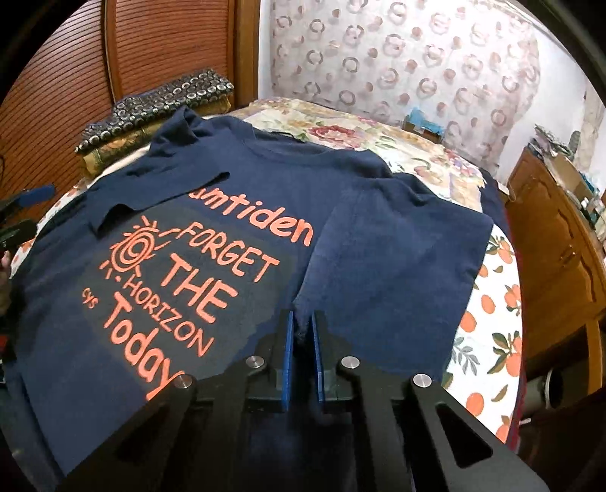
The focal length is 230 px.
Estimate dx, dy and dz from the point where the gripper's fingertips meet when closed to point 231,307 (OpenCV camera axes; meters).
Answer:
(-0.046, -0.003, 0.024)

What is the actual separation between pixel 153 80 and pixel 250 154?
85.1 cm

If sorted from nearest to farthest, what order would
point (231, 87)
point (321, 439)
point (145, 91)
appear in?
1. point (321, 439)
2. point (231, 87)
3. point (145, 91)

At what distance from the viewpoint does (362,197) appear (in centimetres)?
22.2

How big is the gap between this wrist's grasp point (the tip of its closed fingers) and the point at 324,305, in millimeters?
33

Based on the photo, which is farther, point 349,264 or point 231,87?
point 231,87

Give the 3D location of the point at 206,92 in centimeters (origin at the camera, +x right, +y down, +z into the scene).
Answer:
(-15.7, -28.5, 31.3)

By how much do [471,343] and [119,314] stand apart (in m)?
0.285

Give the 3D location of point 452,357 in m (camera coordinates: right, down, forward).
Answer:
(0.118, 0.077, 0.140)

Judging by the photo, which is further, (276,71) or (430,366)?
(276,71)

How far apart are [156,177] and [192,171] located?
0.167 ft

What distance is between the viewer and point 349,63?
4.426ft

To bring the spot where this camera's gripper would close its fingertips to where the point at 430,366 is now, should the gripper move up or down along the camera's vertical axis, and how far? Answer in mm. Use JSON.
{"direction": "down", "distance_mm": 39}

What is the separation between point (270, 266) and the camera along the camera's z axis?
175 millimetres

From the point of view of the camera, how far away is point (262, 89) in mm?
1767

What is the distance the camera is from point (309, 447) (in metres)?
0.103

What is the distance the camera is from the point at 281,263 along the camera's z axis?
0.579ft

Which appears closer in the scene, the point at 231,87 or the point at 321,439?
the point at 321,439

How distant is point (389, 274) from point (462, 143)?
1.939 meters

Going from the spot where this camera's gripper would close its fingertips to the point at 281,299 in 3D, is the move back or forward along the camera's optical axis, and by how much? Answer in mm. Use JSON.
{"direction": "forward", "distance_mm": 29}

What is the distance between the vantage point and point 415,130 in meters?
1.371

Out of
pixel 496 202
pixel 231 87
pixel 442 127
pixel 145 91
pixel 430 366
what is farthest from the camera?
pixel 442 127

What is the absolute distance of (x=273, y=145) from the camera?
0.957 ft

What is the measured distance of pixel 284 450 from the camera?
100mm

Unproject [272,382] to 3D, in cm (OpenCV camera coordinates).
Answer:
(-0.9, 4.3, 7.3)

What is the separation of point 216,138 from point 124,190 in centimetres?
15.6

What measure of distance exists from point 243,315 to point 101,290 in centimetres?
13.7
